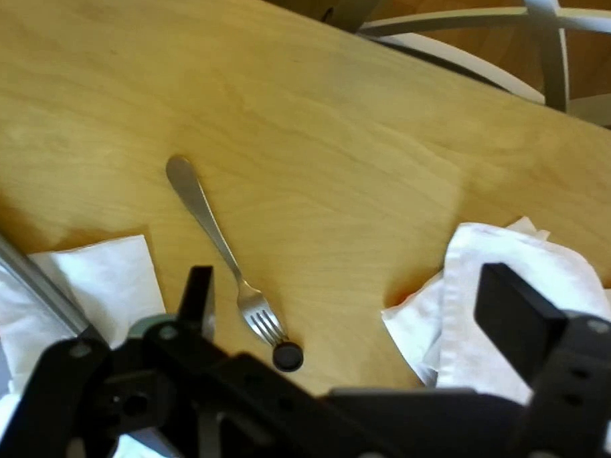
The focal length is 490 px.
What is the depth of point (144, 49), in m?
0.408
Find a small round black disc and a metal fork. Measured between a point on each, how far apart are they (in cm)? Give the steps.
Small round black disc: pixel (288, 355), depth ≈ 48.8 cm
Metal fork: pixel (251, 303), depth ≈ 45.7 cm
Difference across the image ≈ 6.7 cm
Depth difference = 48.8 - 45.7 = 3.1 cm
Distance = sqrt(difference across the image^2 + depth difference^2) = sqrt(6.7^2 + 3.1^2) = 7.4 cm
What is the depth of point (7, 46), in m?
0.409
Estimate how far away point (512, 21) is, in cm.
46.8
